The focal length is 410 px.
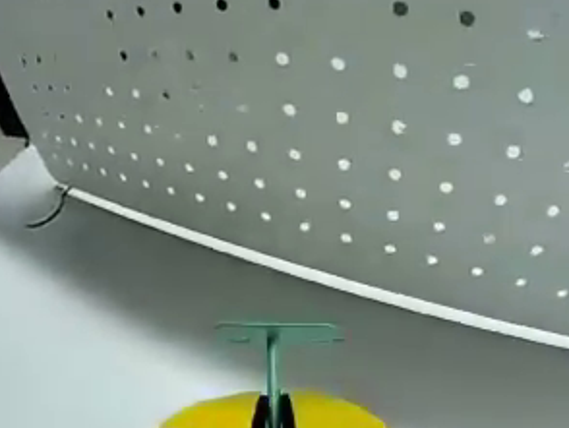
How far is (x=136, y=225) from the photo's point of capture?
13.21 inches

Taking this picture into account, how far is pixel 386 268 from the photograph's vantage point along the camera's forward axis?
0.23 meters

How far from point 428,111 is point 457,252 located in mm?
82

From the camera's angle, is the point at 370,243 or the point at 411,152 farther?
the point at 370,243

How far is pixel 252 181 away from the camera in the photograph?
0.23 metres

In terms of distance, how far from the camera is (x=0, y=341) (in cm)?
25.7

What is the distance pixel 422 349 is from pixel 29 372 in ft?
0.88

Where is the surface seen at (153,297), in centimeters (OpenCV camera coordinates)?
(-9.3, 6.0, 27.9)

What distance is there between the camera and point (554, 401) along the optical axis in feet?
0.60

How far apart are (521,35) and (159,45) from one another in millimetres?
169

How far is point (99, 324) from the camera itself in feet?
0.87

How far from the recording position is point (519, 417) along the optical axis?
18.2 cm

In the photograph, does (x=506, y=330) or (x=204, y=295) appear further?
(x=204, y=295)

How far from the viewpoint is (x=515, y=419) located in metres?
0.18

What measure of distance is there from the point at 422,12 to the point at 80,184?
0.34 meters

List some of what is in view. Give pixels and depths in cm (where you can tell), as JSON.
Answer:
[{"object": "pegboard", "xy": [455, 16], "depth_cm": 12.3}, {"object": "green hook", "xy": [273, 341]}, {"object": "table", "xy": [70, 365], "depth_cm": 24.2}]

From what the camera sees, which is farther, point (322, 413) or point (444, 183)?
point (444, 183)

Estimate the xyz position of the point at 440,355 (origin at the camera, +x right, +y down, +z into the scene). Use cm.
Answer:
(9.3, 8.4, 22.1)
